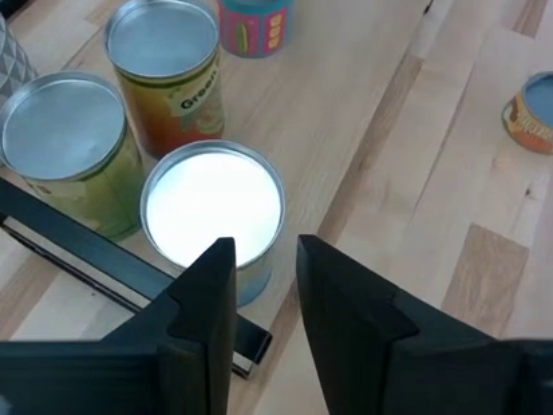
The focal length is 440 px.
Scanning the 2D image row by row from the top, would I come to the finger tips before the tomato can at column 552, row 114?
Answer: No.
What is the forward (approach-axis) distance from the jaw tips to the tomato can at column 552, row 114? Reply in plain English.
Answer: The forward distance from the fingertips along the tool axis to the tomato can at column 552, row 114 is 26.4 centimeters.
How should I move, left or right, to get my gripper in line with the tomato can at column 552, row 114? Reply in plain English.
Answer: Measured against the claw, the tomato can at column 552, row 114 lies right.
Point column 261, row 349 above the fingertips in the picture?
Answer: No.
